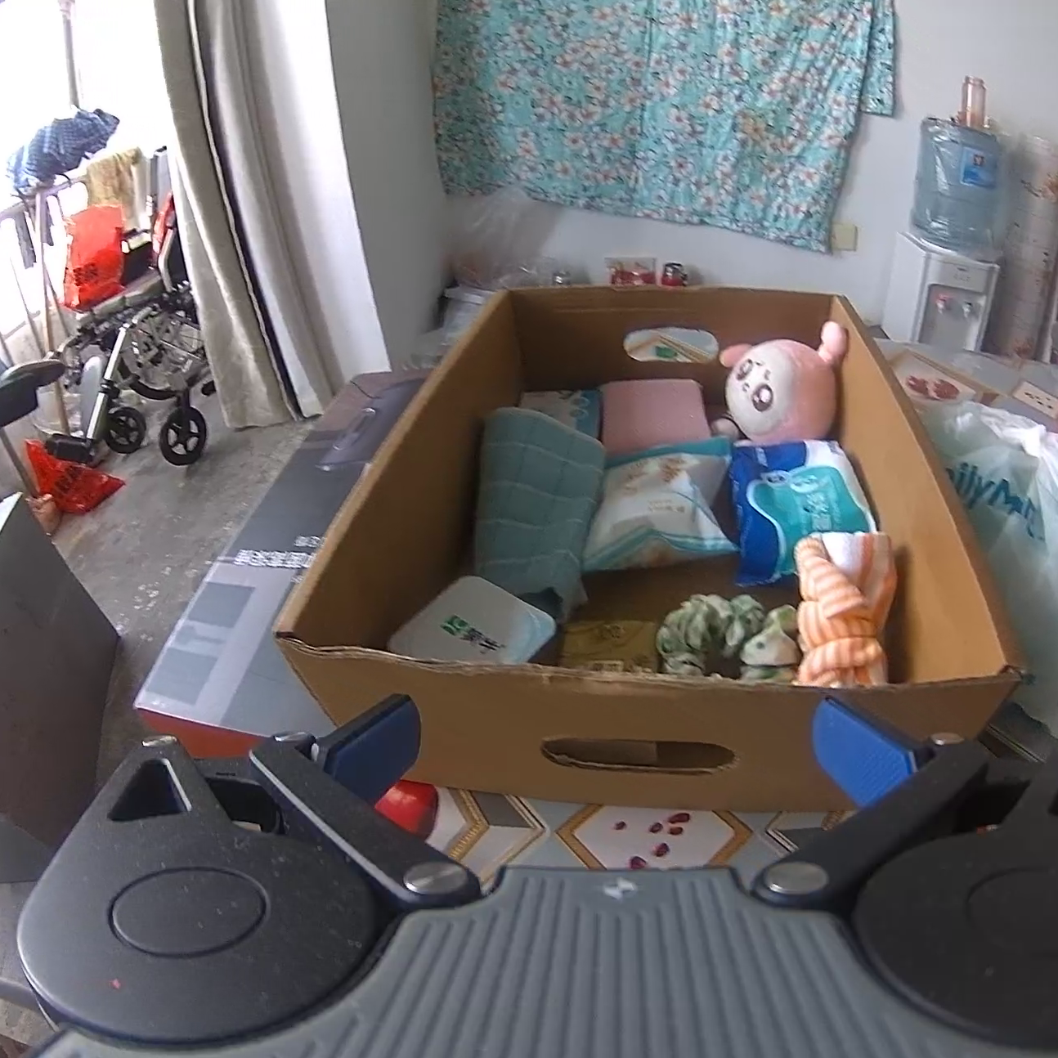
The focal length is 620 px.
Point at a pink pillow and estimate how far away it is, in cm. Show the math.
Position in the image: (645, 414)
Edges: (602, 421), (703, 402)
Span in the image = sqrt((703 - 602)**2 + (421 - 402)**2) = 103 px
True span ~ 8.1 cm
Depth = focal length * true span / span in the image = 620 * 8.1 / 103 = 48.8 cm
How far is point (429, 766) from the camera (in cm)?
26.1
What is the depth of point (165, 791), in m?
0.073
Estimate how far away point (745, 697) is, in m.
0.202
